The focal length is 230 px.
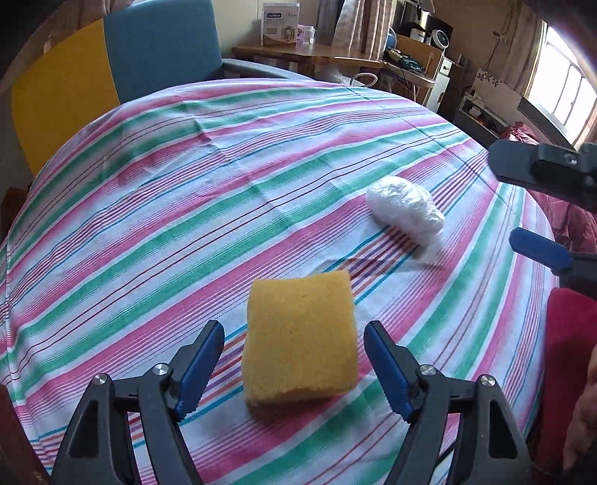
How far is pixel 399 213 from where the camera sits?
0.166 m

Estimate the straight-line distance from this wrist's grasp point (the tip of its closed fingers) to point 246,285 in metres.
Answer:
0.041

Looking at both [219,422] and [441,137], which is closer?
[219,422]

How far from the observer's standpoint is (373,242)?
17.5cm

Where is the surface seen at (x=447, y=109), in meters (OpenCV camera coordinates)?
(1.521, -1.495, 1.507)

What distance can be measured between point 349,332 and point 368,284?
0.197 ft

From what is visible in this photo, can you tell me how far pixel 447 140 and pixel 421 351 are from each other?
0.406 metres

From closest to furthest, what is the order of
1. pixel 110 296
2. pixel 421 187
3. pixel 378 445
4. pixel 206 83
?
pixel 378 445 < pixel 110 296 < pixel 421 187 < pixel 206 83

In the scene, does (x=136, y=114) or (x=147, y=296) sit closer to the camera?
(x=147, y=296)

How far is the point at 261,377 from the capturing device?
0.094m

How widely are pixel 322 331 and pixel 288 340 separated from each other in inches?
0.66

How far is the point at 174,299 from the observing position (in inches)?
5.49

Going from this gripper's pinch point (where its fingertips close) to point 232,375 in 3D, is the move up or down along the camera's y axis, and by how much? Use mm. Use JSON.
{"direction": "down", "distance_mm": 33}

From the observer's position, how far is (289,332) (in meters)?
0.103

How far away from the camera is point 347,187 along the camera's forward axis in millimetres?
207

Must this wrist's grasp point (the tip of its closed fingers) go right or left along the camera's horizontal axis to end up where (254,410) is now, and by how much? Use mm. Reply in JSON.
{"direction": "left", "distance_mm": 22}

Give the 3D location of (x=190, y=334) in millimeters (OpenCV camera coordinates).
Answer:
(-65, 47, 129)

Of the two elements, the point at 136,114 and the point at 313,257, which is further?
the point at 136,114

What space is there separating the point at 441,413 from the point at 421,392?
15 mm

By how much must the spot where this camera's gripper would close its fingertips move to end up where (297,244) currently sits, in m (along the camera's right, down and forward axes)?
(0.004, -0.046, 0.039)

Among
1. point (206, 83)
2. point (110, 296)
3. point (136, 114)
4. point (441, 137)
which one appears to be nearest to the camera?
point (110, 296)

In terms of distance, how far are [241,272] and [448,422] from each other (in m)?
0.185

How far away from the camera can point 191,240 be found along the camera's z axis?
164 mm

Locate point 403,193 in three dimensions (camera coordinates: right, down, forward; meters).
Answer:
(0.089, -0.054, 0.164)

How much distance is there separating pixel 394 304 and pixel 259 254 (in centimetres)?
10.3

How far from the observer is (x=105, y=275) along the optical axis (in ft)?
0.460

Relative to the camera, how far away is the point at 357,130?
272 millimetres
